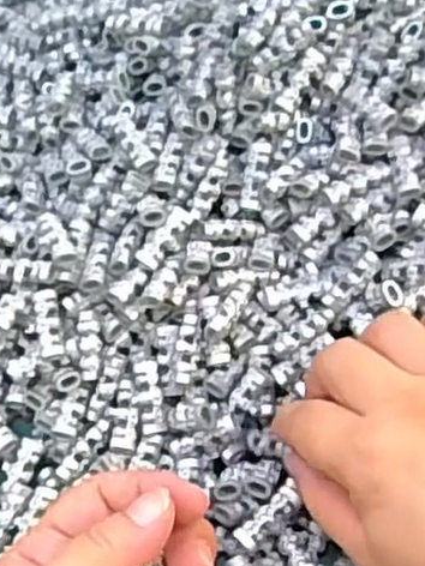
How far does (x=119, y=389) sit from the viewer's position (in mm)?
342

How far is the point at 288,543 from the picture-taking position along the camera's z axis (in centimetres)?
31.1

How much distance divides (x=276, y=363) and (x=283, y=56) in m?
0.137

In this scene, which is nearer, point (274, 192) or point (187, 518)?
point (187, 518)

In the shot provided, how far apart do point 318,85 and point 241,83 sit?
0.035m

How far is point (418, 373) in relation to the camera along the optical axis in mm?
284

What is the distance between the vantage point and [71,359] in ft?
1.130

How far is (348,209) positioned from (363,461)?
0.412ft

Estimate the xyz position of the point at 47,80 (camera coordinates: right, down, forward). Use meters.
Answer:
(-0.084, -0.102, 0.413)

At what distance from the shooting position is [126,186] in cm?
35.3

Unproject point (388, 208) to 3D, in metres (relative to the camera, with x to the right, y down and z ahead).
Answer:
(0.076, -0.032, 0.350)

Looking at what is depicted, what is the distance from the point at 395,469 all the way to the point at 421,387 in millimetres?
32

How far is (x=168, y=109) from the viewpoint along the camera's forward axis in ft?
1.242

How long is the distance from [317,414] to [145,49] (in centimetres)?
19.7

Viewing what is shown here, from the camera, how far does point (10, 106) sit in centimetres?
40.3

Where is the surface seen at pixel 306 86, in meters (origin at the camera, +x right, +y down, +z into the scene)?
(0.042, -0.088, 0.364)

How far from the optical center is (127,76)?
0.394 meters

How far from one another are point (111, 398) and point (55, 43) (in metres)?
0.198

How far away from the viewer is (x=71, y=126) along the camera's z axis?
0.393 meters
